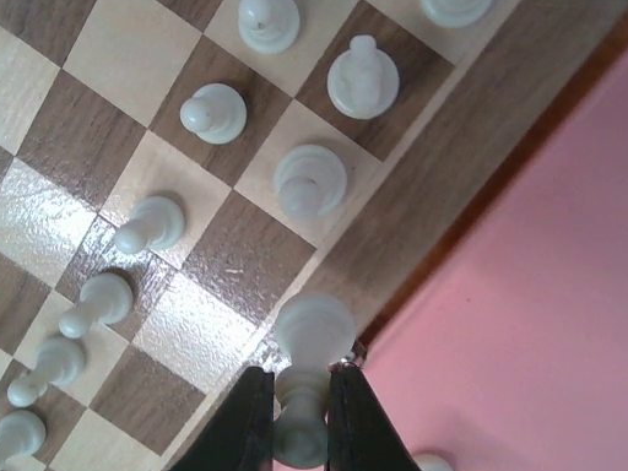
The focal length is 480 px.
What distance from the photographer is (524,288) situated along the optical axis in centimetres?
15.9

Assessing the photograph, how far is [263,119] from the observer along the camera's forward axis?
13.1cm

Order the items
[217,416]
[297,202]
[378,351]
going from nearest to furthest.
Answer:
[217,416] → [297,202] → [378,351]

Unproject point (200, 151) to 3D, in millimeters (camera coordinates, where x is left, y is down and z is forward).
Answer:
(32, -24, 135)

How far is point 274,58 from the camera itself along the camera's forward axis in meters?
0.126

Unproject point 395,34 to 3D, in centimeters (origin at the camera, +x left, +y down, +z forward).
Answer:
(-2.1, -5.2, 12.2)

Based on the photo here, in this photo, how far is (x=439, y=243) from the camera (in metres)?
0.143

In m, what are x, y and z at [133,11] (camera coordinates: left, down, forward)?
(0.049, -0.061, 0.126)

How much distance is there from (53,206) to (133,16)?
6.1cm

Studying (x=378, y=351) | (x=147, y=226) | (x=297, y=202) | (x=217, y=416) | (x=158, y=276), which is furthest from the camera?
(x=378, y=351)

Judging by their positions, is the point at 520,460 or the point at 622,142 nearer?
the point at 622,142

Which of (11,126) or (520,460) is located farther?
(520,460)

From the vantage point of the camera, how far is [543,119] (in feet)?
0.435

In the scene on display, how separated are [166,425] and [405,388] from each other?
0.083 meters

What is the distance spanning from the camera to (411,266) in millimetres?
138

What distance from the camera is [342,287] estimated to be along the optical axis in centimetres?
14.2

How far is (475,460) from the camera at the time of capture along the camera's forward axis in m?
0.176

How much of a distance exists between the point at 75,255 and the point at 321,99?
89 millimetres

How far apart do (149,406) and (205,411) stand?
0.019 meters

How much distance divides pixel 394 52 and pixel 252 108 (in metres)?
0.040

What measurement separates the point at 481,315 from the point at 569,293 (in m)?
0.029

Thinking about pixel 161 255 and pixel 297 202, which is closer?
pixel 297 202

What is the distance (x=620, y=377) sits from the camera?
0.164 metres
